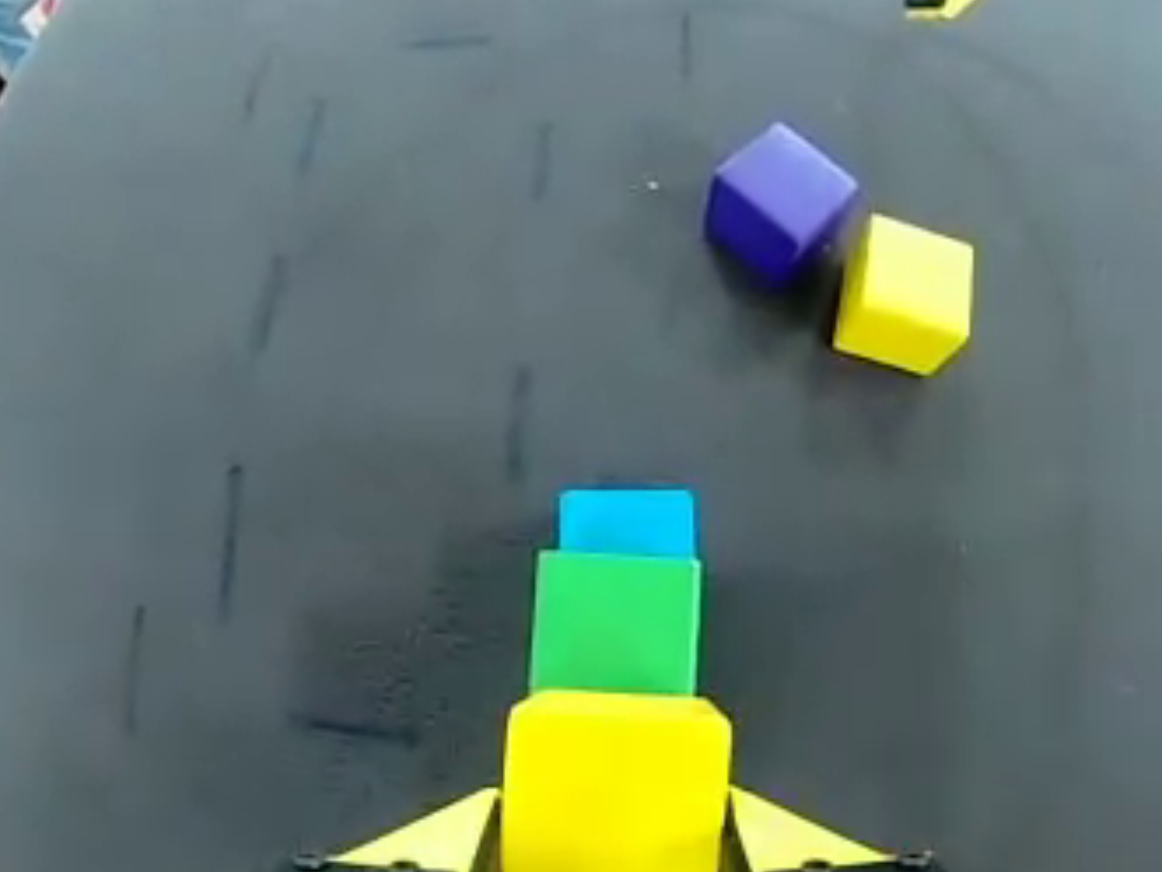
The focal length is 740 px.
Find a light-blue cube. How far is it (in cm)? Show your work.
Location: (600, 520)
Edge pixels: (562, 517), (695, 524)
Size in the image = √((695 − 562)² + (524 − 517)²) = 133 px
Real size ≈ 3.0 cm
Distance = focal length × real size ÷ size in the image = 740 × 3.0 ÷ 133 = 16.7 cm
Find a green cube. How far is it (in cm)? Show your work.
Location: (617, 618)
Edge pixels: (532, 619), (697, 627)
Size in the image = √((697 − 532)² + (627 − 619)²) = 165 px
Real size ≈ 3.0 cm
Distance = focal length × real size ÷ size in the image = 740 × 3.0 ÷ 165 = 13.5 cm
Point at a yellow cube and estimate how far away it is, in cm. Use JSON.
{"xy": [617, 782], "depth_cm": 9.8}
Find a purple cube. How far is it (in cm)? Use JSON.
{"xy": [778, 197], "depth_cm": 17.8}
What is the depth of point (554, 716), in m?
0.103
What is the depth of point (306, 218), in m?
0.213
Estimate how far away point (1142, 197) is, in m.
0.214
